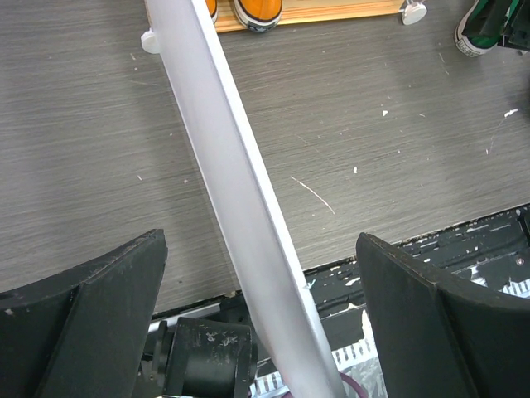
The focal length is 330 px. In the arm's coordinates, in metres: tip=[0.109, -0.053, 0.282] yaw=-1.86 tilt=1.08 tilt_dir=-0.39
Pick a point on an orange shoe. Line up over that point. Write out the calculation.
Orange shoe: pixel (258, 16)
Going straight down, the gripper lands at: (221, 252)
Gap right in the picture ≈ 0.034 m
Gap up in the picture ≈ 0.307 m
Picture right, in the arm's axes = (cos(yaw), sin(yaw)) = (cos(-1.86), sin(-1.86)) = (-0.285, -0.958)
Picture up, in the arm's axes = (-sin(yaw), cos(yaw)) = (0.958, -0.285)
Move = gap right · picture right + gap up · picture up = 0.034 · (-0.285, -0.958) + 0.307 · (0.958, -0.285) = (0.284, -0.120) m
New position = tip + move = (0.109, -0.053) + (0.284, -0.120) = (0.393, -0.173) m
Distance to move = √(0.284² + (-0.120)²) = 0.308 m
Lined up already (within 0.02 m)? 0.308 ≥ 0.02, so no
